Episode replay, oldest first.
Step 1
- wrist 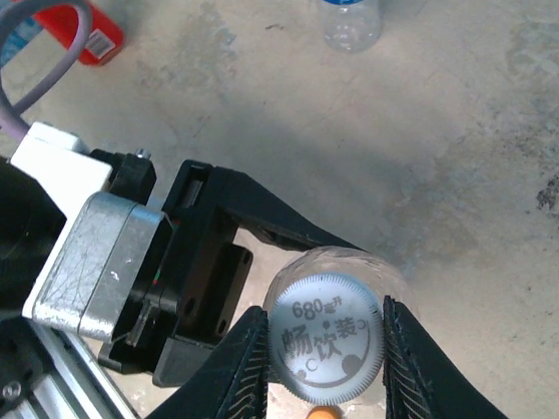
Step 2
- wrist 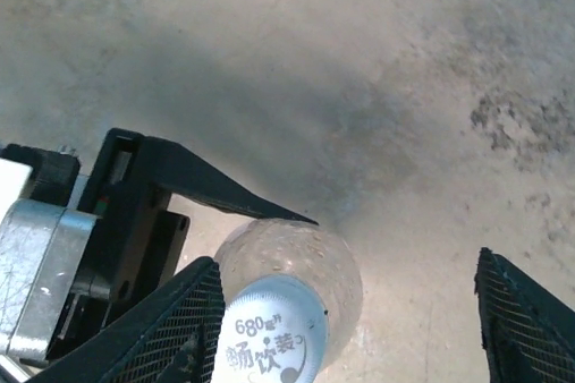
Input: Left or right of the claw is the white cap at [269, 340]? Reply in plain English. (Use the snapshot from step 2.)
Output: I'd say left.
